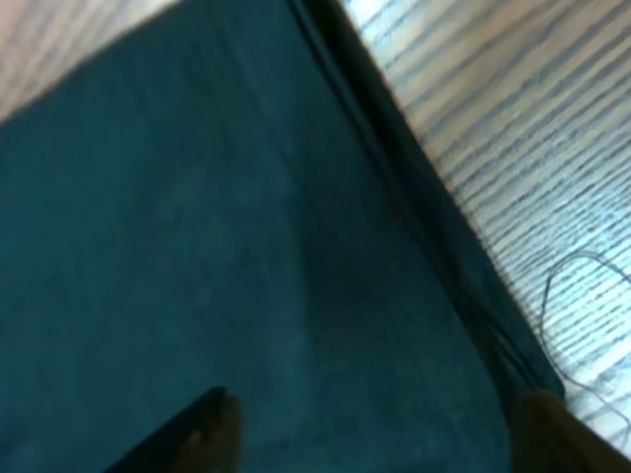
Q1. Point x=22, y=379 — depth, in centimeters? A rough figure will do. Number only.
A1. 21

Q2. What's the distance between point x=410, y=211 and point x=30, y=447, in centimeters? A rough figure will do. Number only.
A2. 18

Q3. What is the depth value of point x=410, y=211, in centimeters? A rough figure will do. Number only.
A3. 15

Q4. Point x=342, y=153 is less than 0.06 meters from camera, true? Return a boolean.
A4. false

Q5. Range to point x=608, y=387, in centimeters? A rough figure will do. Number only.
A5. 16

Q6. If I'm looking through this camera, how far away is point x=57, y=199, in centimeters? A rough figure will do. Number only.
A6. 17

